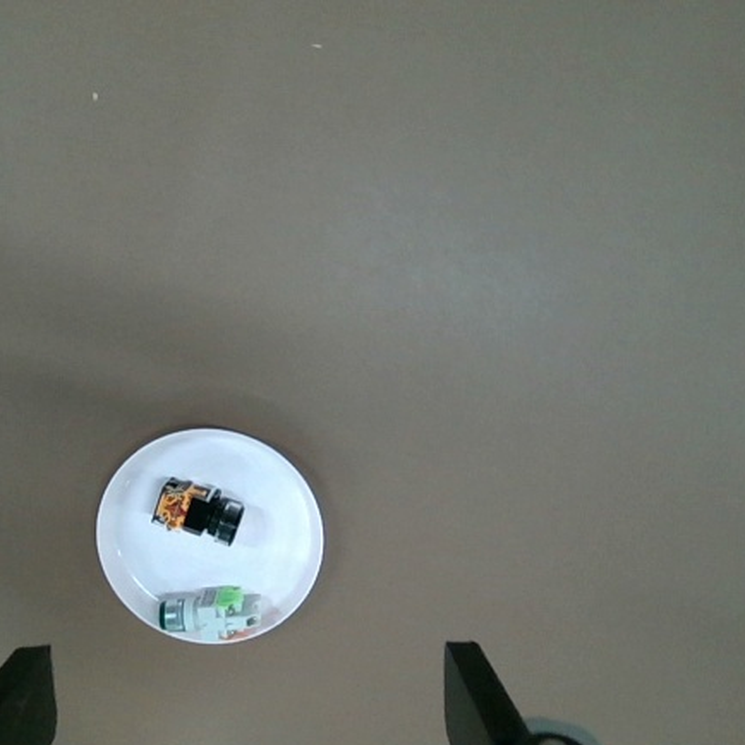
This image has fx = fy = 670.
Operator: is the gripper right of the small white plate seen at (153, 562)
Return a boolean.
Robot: true
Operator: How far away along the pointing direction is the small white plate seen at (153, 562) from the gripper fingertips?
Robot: approximately 15.0 in
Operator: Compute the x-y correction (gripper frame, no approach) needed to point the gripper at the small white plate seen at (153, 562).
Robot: left by 4.0 in, down by 4.3 in
